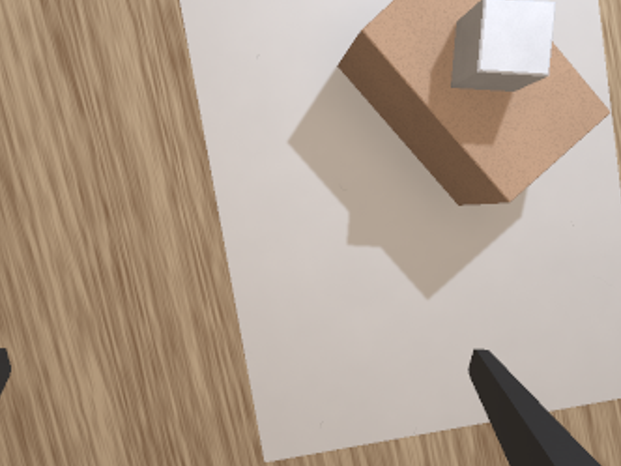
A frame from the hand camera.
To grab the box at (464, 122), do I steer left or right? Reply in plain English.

Measured against the claw, the box at (464, 122) lies right.

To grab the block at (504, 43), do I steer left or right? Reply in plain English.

Measured against the claw, the block at (504, 43) lies right.

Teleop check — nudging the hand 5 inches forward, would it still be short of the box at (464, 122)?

Yes

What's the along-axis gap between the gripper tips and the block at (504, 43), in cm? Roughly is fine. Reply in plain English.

Along the gripper's pointing direction, the block at (504, 43) lies ahead of the fingertips by 24 centimeters.

